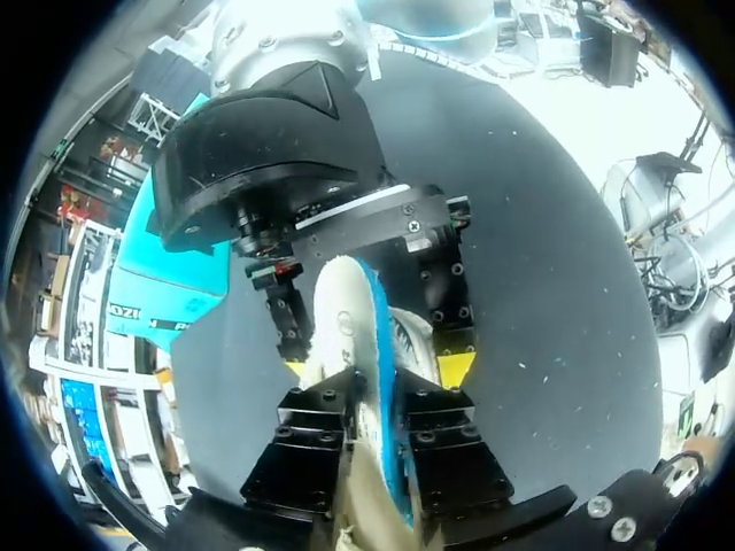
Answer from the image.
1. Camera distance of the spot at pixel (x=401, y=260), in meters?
0.173 meters
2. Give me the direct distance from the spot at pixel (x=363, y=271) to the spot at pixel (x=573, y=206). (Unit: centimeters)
15.4 centimeters
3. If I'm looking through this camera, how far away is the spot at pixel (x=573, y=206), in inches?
4.8 inches
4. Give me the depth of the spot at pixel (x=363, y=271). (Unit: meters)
0.112 meters
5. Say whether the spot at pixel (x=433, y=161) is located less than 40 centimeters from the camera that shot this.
yes
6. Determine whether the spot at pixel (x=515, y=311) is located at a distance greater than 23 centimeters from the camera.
no
